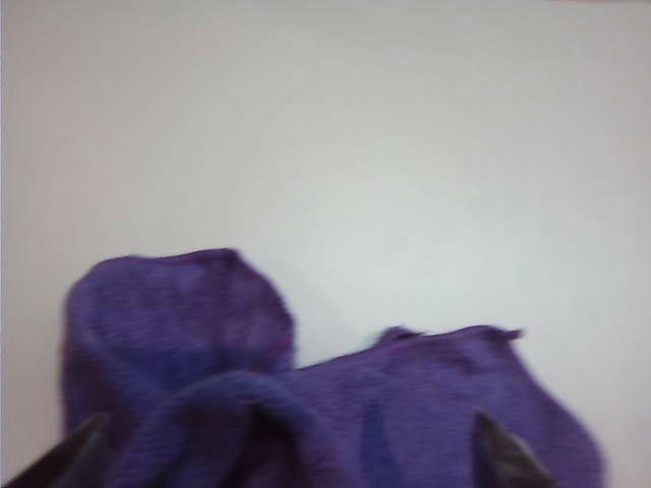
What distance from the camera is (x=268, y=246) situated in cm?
23.7

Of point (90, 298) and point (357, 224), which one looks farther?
point (357, 224)

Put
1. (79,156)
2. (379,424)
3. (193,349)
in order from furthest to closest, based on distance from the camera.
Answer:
(79,156) → (193,349) → (379,424)

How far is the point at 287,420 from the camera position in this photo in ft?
0.41

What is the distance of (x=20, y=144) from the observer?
0.28 meters

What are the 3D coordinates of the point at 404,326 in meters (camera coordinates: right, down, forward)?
(0.032, 0.038, 0.212)

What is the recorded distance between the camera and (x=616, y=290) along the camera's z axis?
0.22 m

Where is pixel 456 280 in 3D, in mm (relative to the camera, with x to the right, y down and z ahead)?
(59, 17, 223)

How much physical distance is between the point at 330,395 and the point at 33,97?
282 mm

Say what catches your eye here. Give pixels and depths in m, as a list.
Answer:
- rag (336,397): 0.162 m

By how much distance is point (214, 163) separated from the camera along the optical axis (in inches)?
10.52

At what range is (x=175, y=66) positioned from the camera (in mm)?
310

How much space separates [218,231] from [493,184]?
150mm

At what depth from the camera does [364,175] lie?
0.26m

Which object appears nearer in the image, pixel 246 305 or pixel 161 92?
pixel 246 305

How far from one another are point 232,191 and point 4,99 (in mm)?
178

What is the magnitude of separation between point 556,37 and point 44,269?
13.47 inches

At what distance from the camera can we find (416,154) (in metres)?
0.26
